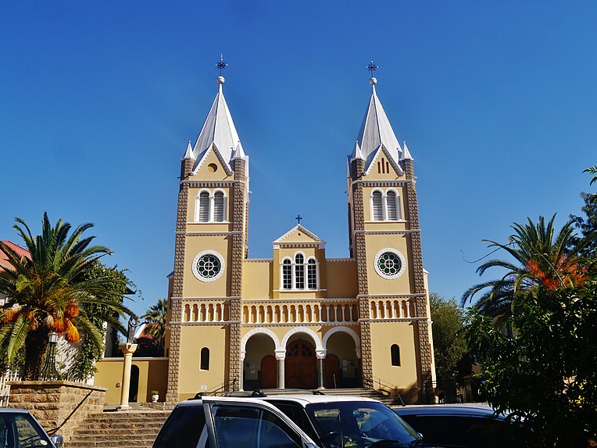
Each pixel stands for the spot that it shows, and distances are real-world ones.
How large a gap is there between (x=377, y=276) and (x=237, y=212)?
10198mm

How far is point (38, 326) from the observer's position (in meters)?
20.3

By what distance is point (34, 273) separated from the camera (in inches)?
827

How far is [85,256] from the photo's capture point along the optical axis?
22.8m

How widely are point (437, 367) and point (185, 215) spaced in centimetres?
2472

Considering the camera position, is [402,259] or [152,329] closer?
[402,259]

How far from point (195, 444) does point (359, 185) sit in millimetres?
32701

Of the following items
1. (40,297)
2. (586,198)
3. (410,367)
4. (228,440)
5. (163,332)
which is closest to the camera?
(228,440)

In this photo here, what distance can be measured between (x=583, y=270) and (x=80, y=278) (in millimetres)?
19801

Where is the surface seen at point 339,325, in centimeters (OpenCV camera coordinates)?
(264, 654, 3595)

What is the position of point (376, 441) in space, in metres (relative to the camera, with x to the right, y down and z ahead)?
(0.91, 2.54, 6.52)

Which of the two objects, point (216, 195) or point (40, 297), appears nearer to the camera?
point (40, 297)

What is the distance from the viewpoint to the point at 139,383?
114 ft

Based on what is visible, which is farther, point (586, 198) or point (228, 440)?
point (586, 198)

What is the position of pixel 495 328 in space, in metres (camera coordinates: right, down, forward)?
(2.69, 1.43, 7.62)

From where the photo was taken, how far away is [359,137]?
42.0 metres

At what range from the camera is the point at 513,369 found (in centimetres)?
730

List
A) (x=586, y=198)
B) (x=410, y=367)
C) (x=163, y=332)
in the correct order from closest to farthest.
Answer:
(x=410, y=367)
(x=586, y=198)
(x=163, y=332)

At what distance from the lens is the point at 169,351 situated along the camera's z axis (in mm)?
34405

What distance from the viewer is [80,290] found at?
2142 cm

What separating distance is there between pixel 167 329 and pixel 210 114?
16.7 metres

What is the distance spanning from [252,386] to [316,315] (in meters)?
6.42

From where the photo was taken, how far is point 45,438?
26.5 ft
